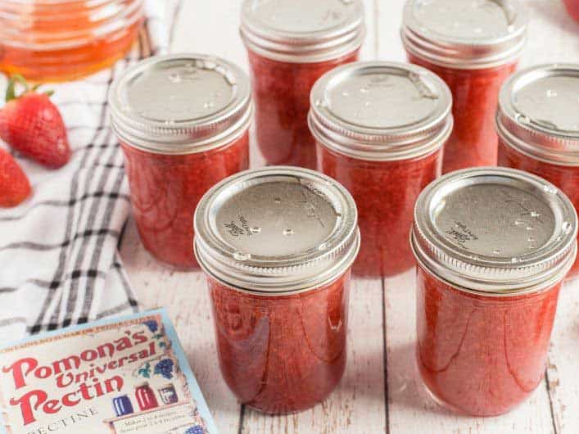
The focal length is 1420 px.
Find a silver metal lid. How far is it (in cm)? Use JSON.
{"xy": [495, 231], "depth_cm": 63.8}
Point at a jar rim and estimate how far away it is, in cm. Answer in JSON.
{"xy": [273, 246], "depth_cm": 63.1}
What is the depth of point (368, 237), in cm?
72.9
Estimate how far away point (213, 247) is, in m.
0.62
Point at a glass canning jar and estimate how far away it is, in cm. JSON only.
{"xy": [490, 285], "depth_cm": 61.2}
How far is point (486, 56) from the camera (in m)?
0.76
